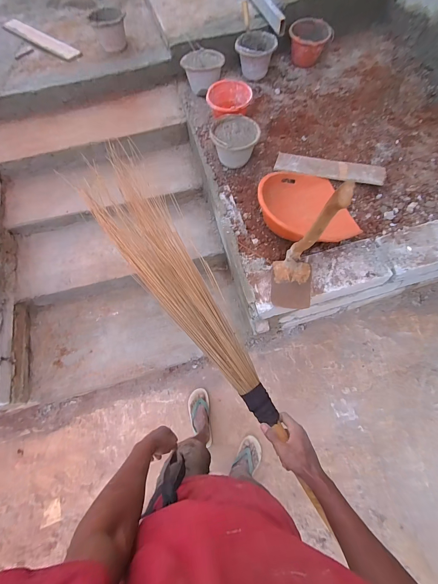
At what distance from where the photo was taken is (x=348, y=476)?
121.0cm

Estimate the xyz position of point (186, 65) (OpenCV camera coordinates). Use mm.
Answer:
(-200, -1375, 1634)

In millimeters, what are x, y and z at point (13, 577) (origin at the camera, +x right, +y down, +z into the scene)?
(-191, 265, 250)

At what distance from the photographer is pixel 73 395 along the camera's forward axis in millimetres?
1468

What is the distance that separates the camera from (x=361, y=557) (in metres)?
0.414

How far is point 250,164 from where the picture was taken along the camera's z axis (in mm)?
1523

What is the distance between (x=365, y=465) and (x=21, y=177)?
2.545 metres

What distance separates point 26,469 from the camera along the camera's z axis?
1.461 m

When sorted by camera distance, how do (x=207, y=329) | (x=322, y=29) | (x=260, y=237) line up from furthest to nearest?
1. (x=322, y=29)
2. (x=260, y=237)
3. (x=207, y=329)

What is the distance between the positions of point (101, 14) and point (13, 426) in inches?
102.18

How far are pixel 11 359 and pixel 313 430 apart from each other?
157.6 centimetres

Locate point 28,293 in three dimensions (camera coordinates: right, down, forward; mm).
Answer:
(-1076, 7, 1520)

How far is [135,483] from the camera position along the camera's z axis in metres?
0.453

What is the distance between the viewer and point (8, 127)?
5.617 feet

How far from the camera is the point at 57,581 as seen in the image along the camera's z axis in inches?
9.73

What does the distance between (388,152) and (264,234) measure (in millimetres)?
900

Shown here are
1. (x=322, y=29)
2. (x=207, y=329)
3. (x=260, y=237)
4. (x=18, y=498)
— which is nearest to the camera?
(x=207, y=329)

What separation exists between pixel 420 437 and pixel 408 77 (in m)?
2.175

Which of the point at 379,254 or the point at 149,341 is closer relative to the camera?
the point at 379,254

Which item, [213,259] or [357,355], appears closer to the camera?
[357,355]

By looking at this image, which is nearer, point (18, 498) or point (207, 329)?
point (207, 329)

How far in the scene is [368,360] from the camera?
1392mm

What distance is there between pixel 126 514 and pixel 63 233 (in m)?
1.696
